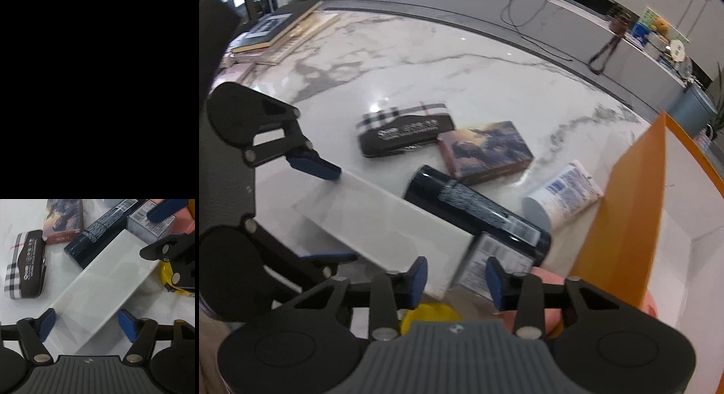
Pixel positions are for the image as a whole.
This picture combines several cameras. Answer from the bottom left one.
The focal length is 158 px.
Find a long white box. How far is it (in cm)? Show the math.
Position in the image: (98, 278)
Endpoints: (77, 276), (115, 313)
Apparent size = sqrt((115 - 77)**2 + (313 - 276)**2) = 53 px
Actual size ~ 5.4 cm
Depth = focal length * actual size / apparent size = 158 * 5.4 / 53 = 16.1 cm
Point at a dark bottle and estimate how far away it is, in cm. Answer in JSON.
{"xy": [105, 227], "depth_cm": 18.7}
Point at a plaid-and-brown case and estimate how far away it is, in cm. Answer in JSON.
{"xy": [25, 265], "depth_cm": 20.3}
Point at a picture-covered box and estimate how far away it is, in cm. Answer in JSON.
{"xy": [65, 217], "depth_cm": 21.5}
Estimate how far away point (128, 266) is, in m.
0.159
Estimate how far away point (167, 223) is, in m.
0.157
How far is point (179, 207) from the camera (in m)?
0.118
